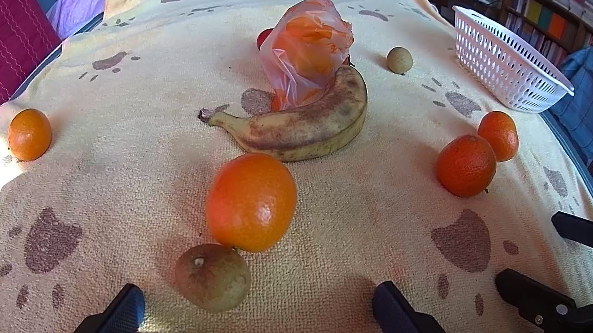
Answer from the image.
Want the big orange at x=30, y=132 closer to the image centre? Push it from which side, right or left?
Left.
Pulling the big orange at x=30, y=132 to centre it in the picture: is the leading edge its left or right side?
Right.
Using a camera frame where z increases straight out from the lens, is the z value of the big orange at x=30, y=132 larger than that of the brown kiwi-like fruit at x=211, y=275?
Yes.
